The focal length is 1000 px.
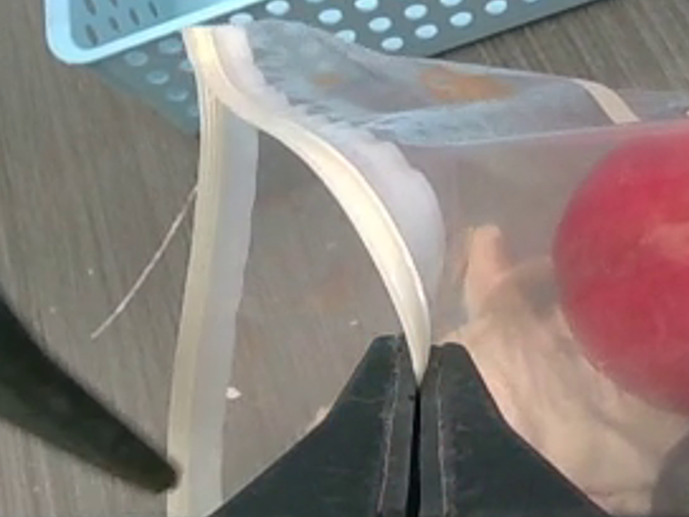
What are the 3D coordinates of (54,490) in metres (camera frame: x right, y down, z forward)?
(-0.116, 0.093, 0.413)

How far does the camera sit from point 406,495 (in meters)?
0.093

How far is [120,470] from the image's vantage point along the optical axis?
194 mm

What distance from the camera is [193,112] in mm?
428

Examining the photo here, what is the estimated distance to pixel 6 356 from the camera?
0.585 ft

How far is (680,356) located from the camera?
167 mm

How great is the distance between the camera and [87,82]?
48.7 cm

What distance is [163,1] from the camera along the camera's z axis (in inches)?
18.51

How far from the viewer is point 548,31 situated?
404 mm

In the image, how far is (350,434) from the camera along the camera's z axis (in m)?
0.104
